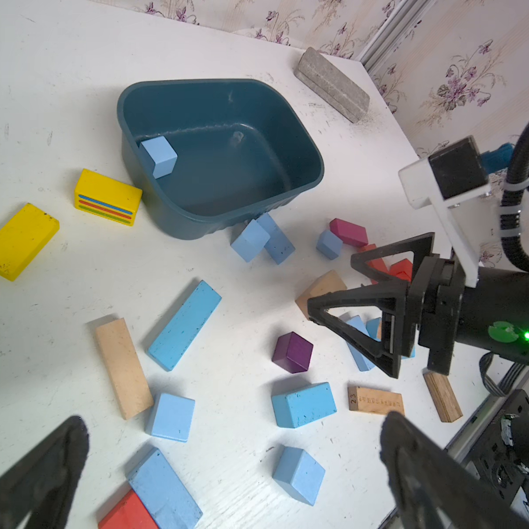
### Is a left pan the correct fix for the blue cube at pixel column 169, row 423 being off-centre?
yes

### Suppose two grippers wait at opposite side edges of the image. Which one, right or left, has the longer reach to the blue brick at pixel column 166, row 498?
right

